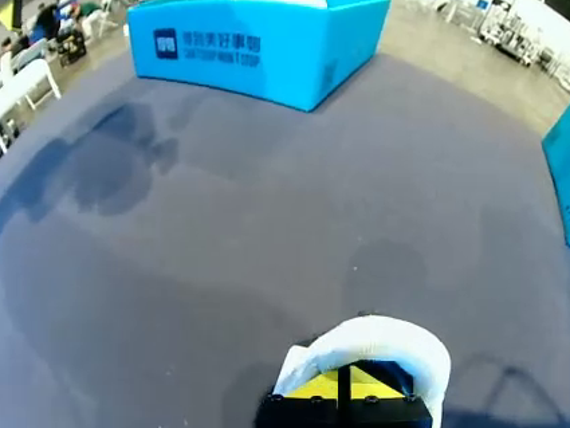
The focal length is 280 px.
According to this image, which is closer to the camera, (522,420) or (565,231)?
(522,420)

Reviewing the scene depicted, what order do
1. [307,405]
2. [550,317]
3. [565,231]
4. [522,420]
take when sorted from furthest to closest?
1. [565,231]
2. [550,317]
3. [522,420]
4. [307,405]

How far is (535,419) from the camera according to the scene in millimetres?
126

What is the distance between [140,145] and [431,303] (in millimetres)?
364

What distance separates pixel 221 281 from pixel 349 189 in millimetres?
148

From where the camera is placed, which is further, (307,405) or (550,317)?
(550,317)

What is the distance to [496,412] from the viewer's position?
0.140 meters

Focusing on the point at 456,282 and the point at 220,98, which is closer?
the point at 456,282

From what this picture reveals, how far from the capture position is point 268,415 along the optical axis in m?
0.068

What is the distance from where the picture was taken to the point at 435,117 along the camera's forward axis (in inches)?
14.86

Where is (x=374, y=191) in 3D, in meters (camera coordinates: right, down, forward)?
(0.089, -0.024, 0.274)

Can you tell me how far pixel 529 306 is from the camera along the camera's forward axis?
0.197 m

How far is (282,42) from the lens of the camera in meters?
0.292

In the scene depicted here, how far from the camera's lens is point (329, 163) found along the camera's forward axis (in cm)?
29.6

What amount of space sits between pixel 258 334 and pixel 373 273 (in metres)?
0.106

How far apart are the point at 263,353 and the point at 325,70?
0.314 m

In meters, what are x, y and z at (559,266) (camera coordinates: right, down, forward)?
(0.343, 0.050, 0.226)

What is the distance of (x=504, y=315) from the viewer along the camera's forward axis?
193 mm

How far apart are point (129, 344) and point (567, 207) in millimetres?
569

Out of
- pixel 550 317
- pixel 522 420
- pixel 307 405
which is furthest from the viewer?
pixel 550 317

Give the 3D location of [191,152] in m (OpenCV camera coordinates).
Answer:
(-0.108, -0.072, 0.304)

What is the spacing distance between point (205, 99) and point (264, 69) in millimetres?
96

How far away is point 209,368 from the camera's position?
17.5cm
